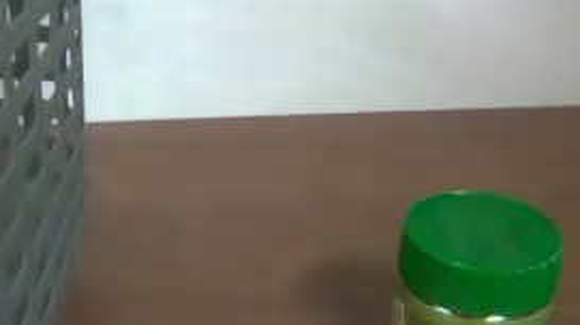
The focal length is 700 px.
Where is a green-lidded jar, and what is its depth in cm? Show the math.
Position in the image: (480, 259)
Opposite edges: (396, 293), (549, 312)
Size in pixels = √((549 - 396)² + (312 - 293)²) = 154 px
Real size ≈ 6.1 cm
Depth = focal length × real size / size in pixels = 700 × 6.1 / 154 = 27.7 cm
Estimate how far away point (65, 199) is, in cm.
34.9
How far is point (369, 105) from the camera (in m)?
0.619
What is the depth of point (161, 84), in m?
0.610
